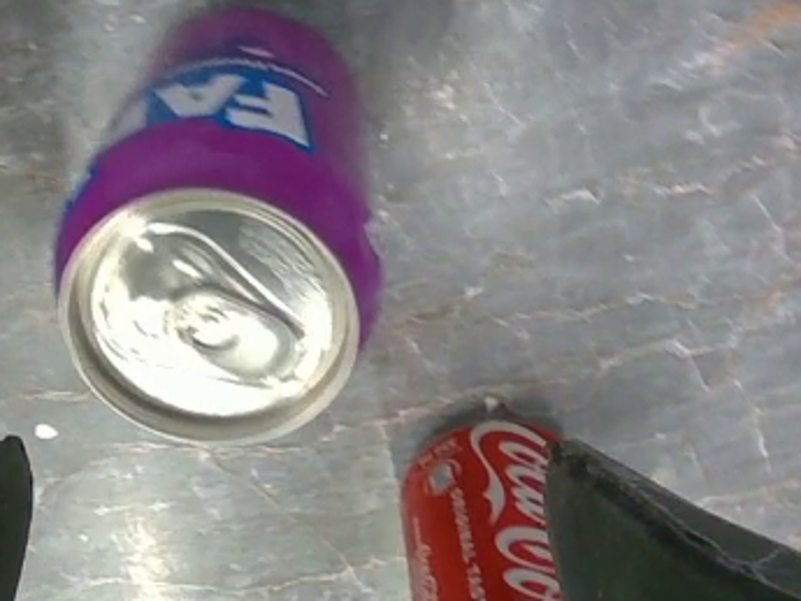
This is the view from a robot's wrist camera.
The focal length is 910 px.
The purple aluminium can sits 3.6 cm from the gripper's fingertips.
